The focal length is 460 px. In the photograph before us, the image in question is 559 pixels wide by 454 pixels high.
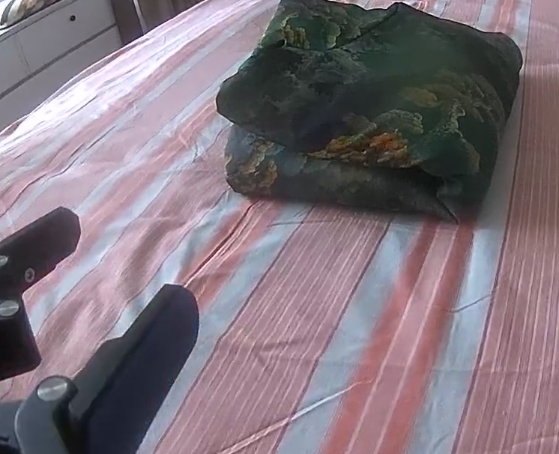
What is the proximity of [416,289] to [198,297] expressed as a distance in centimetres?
19.3

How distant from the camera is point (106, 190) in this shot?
1.898 ft

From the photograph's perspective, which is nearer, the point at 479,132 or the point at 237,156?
the point at 479,132

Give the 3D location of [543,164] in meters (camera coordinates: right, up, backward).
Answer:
(0.285, 0.063, -0.439)

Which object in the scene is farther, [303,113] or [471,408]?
[303,113]

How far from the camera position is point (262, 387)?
1.106 feet

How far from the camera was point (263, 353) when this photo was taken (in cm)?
36.0

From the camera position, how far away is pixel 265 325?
38.1cm

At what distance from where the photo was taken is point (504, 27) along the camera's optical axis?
753mm

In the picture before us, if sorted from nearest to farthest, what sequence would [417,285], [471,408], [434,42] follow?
[471,408] → [417,285] → [434,42]

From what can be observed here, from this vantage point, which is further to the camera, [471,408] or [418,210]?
[418,210]

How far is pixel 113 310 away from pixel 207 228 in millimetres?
134

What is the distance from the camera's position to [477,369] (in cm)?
30.1

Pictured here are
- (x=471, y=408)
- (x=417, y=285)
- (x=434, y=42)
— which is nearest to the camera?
(x=471, y=408)

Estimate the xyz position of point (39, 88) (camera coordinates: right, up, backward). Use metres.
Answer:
(-1.129, 0.560, -1.838)

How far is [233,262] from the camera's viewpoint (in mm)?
442

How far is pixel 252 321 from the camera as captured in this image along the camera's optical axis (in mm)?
385

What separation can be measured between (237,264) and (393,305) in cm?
15.3

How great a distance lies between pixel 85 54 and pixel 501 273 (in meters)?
2.192

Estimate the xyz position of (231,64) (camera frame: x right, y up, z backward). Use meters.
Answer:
(-0.096, 0.286, -0.796)

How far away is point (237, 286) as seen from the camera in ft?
1.371

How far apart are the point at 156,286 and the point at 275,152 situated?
0.602 feet

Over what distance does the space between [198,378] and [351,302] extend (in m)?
0.141
